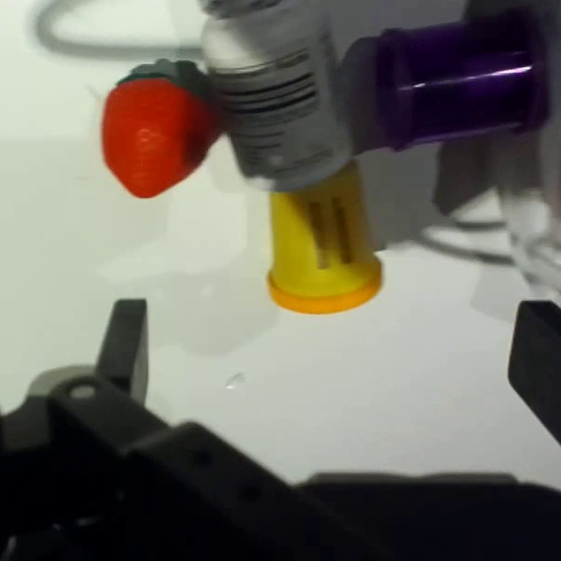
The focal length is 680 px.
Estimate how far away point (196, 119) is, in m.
0.253
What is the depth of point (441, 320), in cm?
35.8
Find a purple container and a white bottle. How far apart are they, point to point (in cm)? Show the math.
Purple container: at (459, 72), depth ≈ 24.0 cm
White bottle: at (264, 36), depth ≈ 23.1 cm
Gap across the image ≈ 7.0 cm
Depth gap = 24.0 − 23.1 = 0.9 cm
Distance = √(gap across the image² + depth gap²) = √(7.0² + 0.9²) = 7.1 cm
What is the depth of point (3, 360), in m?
0.381
